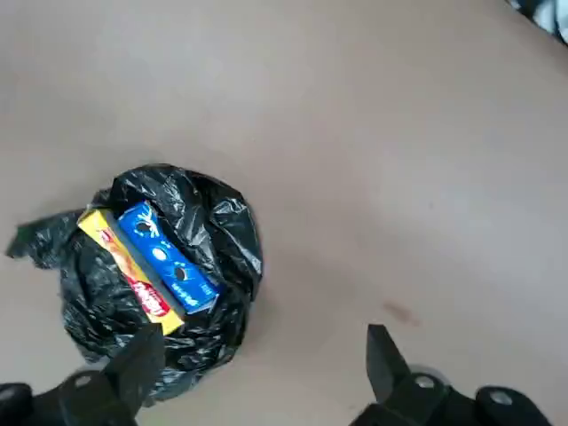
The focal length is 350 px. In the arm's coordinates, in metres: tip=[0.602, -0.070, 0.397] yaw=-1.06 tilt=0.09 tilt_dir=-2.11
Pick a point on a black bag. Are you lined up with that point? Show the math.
Black bag: pixel (214, 214)
Where the gripper would land: (273, 199)
Offset right in the image ≈ -0.086 m
Offset up in the image ≈ -0.015 m
Image right, in the arm's axes = (cos(yaw), sin(yaw)) = (cos(-1.06), sin(-1.06)) = (0.489, -0.872)
Image up, in the arm's axes = (-sin(yaw), cos(yaw)) = (0.872, 0.489)
Move = offset right * image right + offset up * image up = -0.086 * (0.489, -0.872) + (-0.015) * (0.872, 0.489) = (-0.055, 0.068) m
New position = tip + move = (0.602, -0.070) + (-0.055, 0.068) = (0.547, -0.002) m
Distance to move = sqrt((-0.055)^2 + 0.068^2) = 0.087 m
Lined up (within 0.02 m)? 0.087 >= 0.02, so no
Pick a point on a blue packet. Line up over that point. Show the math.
Blue packet: pixel (169, 256)
Where the gripper would land: (273, 199)
Offset right in the image ≈ -0.153 m
Offset up in the image ≈ -0.075 m
Image right, in the arm's axes = (cos(yaw), sin(yaw)) = (cos(-1.06), sin(-1.06)) = (0.489, -0.872)
Image up, in the arm's axes = (-sin(yaw), cos(yaw)) = (0.872, 0.489)
Move = offset right * image right + offset up * image up = -0.153 * (0.489, -0.872) + (-0.075) * (0.872, 0.489) = (-0.140, 0.097) m
New position = tip + move = (0.602, -0.070) + (-0.140, 0.097) = (0.462, 0.027) m
Distance to move = sqrt((-0.140)^2 + 0.097^2) = 0.170 m
Already lined up (within 0.02 m)? 0.170 >= 0.02, so no
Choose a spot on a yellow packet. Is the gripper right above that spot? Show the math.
Yellow packet: pixel (132, 272)
Where the gripper would land: (273, 199)
Offset right in the image ≈ -0.195 m
Offset up in the image ≈ -0.086 m
Image right, in the arm's axes = (cos(yaw), sin(yaw)) = (cos(-1.06), sin(-1.06)) = (0.489, -0.872)
Image up, in the arm's axes = (-sin(yaw), cos(yaw)) = (0.872, 0.489)
Move = offset right * image right + offset up * image up = -0.195 * (0.489, -0.872) + (-0.086) * (0.872, 0.489) = (-0.170, 0.128) m
New position = tip + move = (0.602, -0.070) + (-0.170, 0.128) = (0.432, 0.058) m
Distance to move = sqrt((-0.170)^2 + 0.128^2) = 0.213 m
Lined up (within 0.02 m)? 0.213 >= 0.02, so no
